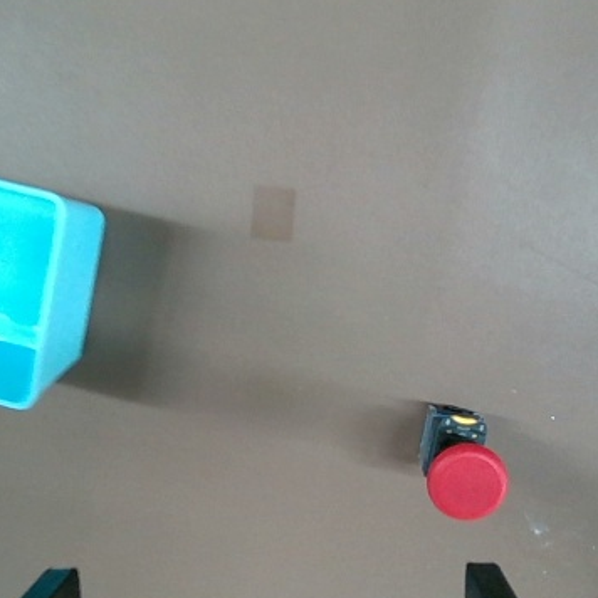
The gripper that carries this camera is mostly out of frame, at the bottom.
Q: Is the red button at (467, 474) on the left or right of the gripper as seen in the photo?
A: Right.
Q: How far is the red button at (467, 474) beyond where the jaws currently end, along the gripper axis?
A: 14.4 centimetres.
